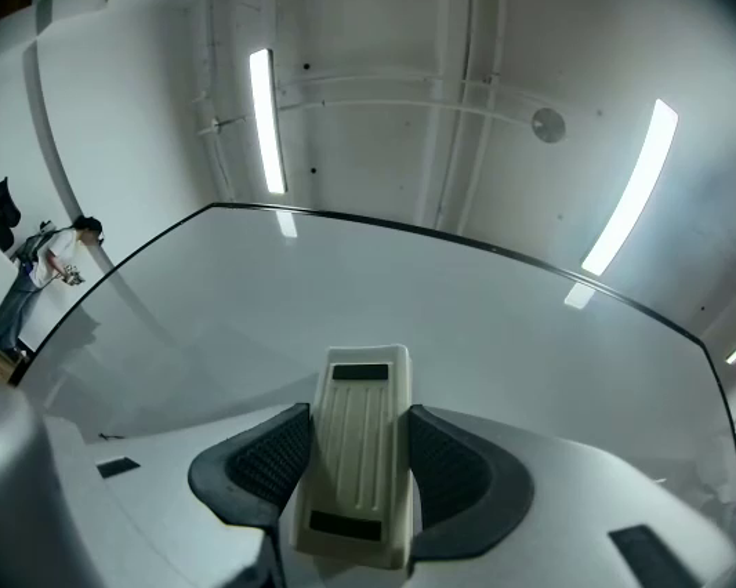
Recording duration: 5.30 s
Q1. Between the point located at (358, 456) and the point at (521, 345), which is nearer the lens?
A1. the point located at (358, 456)

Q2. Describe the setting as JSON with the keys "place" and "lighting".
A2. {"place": "indoors", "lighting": "bright ceiling lights"}

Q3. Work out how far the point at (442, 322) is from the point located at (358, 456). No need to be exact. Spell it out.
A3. thirteen centimetres

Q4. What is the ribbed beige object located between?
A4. The two dark gripper fingers

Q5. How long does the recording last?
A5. 5.30 s

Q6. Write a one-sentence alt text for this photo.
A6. A wide-angle view of a gripper's dark fingers on either side of a beige ribbed object, with a pale surface and a ceiling with bright lights beyond.

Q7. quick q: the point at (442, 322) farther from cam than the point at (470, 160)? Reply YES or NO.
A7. NO

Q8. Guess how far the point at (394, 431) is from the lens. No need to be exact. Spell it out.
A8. nine centimetres

